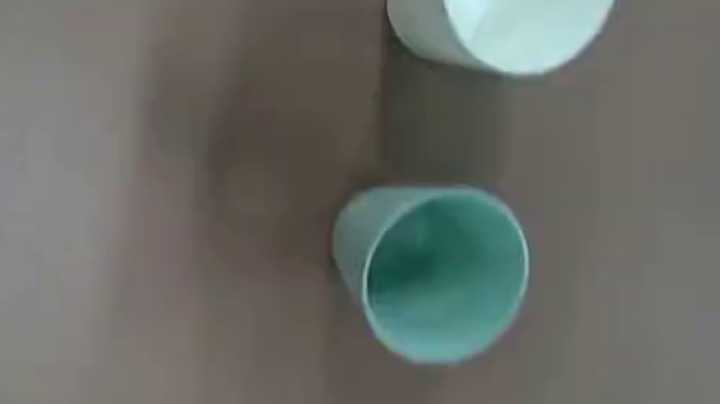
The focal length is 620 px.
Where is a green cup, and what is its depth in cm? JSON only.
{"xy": [436, 272], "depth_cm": 32.5}
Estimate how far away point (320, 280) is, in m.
0.34
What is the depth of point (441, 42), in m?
0.26
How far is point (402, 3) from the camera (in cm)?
28.4
